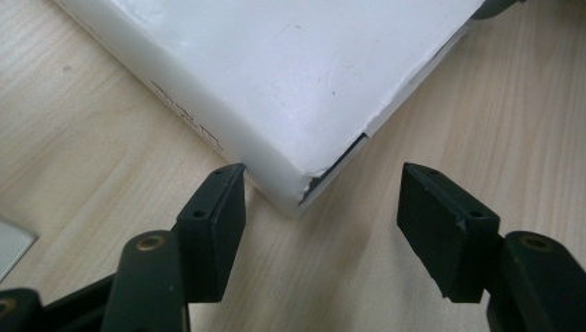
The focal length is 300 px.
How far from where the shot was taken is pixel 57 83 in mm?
133

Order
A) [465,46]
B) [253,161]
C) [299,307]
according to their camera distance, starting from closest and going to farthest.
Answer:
1. [253,161]
2. [299,307]
3. [465,46]

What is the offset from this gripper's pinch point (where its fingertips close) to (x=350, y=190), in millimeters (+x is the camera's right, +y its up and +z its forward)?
(14, -3, 12)

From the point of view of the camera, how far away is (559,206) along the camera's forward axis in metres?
0.13

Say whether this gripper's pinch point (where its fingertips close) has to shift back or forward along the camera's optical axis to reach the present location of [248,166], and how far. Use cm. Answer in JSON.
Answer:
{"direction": "back", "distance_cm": 2.4}

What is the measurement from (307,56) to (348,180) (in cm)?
6.0

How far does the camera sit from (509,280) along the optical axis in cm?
6.3

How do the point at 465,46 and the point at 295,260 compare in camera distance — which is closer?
the point at 295,260

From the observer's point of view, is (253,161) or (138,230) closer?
(253,161)

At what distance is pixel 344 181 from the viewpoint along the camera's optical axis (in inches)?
4.99

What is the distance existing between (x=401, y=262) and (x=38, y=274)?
130 mm

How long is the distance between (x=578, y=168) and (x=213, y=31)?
17.2cm

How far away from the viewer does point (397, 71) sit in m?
0.11

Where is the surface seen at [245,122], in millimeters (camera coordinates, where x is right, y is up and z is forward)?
(-13, 12, 82)

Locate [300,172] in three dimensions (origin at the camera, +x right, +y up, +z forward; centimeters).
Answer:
(0.2, -0.2, 7.7)

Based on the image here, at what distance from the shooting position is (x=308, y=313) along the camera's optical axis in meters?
0.10

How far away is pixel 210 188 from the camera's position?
0.08m

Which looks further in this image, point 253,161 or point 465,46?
point 465,46

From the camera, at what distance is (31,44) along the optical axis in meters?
0.14

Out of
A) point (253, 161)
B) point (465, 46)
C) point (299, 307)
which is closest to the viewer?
point (253, 161)

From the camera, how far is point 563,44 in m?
0.17

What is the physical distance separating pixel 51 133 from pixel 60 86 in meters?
0.02

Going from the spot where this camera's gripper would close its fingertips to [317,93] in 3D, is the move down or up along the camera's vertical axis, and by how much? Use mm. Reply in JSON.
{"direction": "up", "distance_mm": 27}

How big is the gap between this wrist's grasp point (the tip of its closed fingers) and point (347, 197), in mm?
18

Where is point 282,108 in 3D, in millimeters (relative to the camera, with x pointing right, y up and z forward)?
(-3, 16, 82)

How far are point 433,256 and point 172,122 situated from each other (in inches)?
4.42

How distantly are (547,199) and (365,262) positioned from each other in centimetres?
9.0
